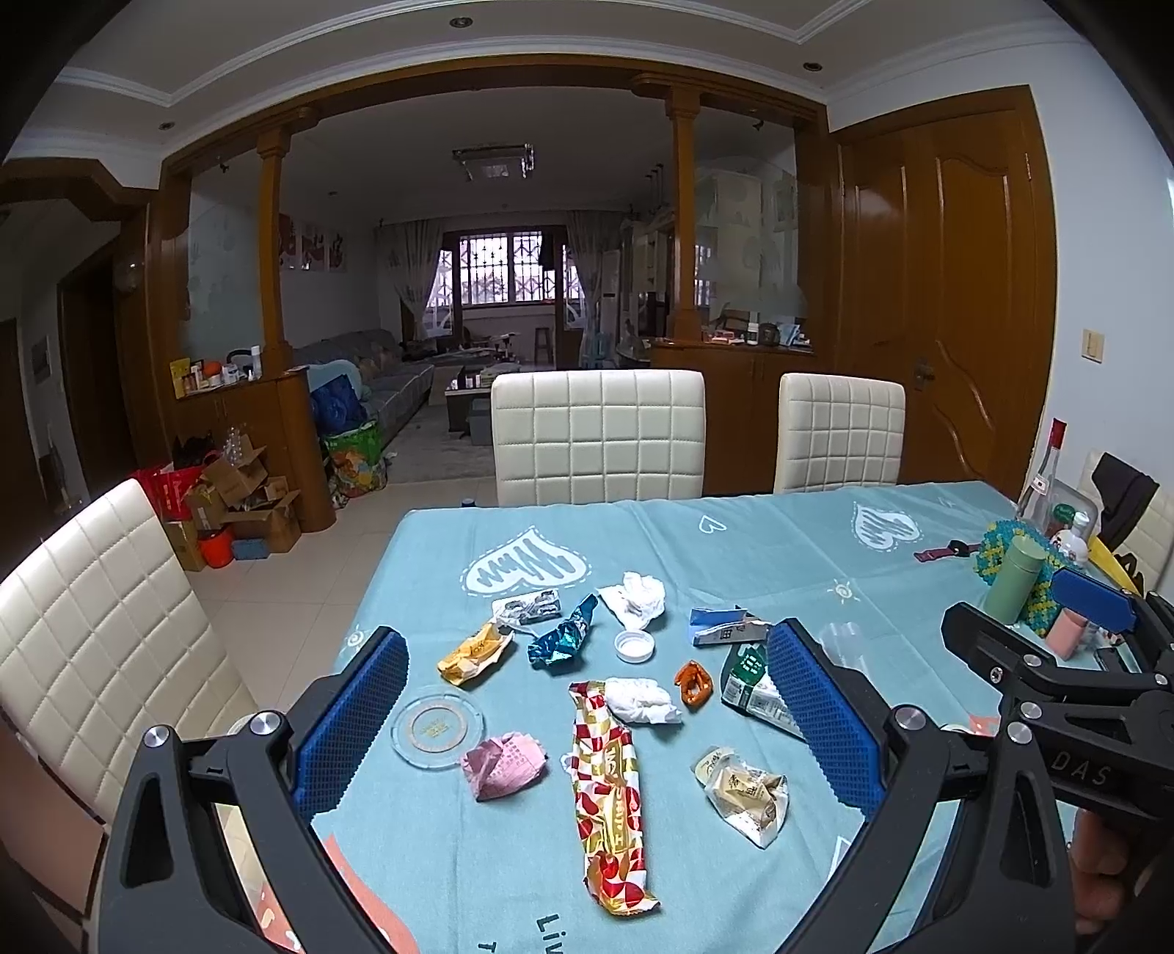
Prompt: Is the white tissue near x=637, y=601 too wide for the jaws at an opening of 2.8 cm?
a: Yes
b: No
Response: a

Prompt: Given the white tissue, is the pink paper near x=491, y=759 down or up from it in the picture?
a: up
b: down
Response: b

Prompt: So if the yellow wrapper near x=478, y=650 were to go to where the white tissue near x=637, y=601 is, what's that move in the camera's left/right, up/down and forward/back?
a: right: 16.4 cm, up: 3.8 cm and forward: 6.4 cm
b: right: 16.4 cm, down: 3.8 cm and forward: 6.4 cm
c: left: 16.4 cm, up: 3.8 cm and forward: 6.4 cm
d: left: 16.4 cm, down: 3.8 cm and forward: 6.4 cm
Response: a

